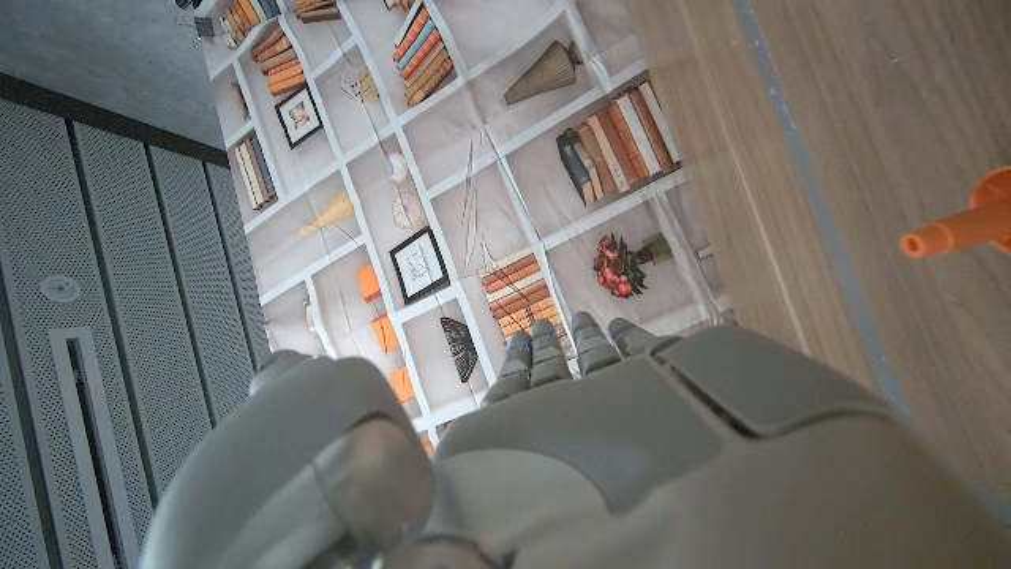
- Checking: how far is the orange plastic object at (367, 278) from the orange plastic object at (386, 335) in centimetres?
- 11.2 cm.
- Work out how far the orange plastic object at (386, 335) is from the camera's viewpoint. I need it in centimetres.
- 67.7 cm.
